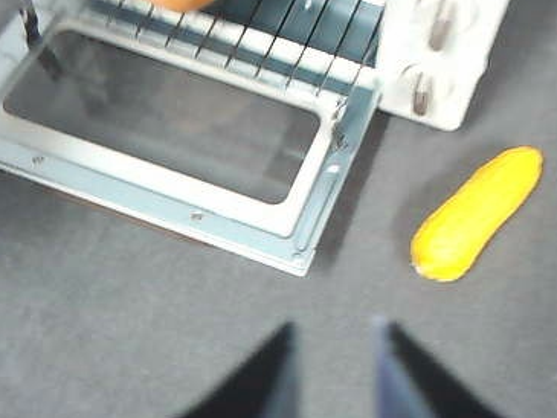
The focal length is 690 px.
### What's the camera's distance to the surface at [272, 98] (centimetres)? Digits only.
54.7

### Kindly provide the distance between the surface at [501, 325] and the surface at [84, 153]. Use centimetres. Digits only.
33.1

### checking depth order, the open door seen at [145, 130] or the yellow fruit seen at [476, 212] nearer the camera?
yellow fruit

